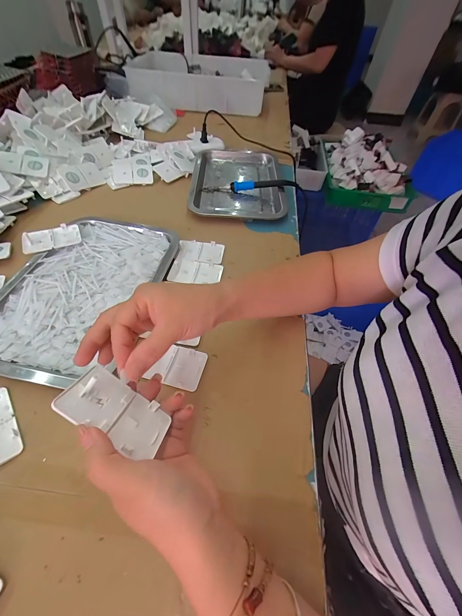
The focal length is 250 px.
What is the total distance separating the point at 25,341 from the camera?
1.075 feet

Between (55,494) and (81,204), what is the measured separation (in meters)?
0.527

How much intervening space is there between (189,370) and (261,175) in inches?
23.55

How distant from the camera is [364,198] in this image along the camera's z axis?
1.253 meters

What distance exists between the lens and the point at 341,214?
154.2 centimetres

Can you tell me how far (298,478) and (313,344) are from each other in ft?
2.834

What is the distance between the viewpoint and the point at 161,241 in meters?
0.459

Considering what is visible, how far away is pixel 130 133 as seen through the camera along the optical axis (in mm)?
743

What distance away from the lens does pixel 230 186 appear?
59.0 centimetres

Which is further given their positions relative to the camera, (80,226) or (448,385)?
(80,226)

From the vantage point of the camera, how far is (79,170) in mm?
564

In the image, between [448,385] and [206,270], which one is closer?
[448,385]

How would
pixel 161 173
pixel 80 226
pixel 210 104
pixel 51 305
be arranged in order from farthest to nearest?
pixel 210 104
pixel 161 173
pixel 80 226
pixel 51 305

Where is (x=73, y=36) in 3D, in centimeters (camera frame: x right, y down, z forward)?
(-73.1, -126.2, 117.7)

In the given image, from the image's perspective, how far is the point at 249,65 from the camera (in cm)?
104.3

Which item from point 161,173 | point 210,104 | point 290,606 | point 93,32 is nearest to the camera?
point 290,606

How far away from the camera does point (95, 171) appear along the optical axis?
23.14 inches

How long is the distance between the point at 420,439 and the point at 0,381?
435 mm

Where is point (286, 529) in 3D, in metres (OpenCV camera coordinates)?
(0.052, 0.208, 0.237)

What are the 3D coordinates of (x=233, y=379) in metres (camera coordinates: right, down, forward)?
(0.003, 0.092, 0.325)

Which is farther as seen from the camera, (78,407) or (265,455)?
(265,455)

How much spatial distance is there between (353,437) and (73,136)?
0.848 meters

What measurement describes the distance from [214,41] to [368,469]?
5.759 ft
